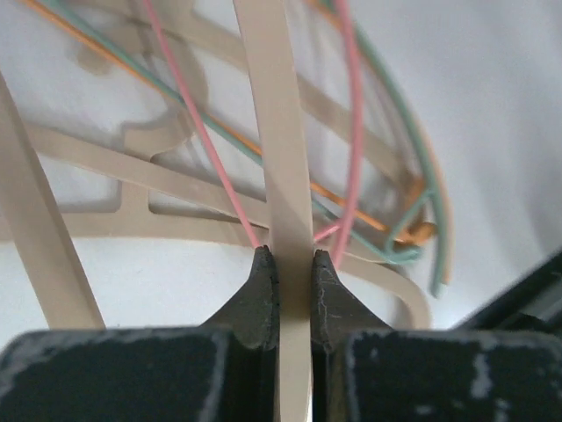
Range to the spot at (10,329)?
8.9 in
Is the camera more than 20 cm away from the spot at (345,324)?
no
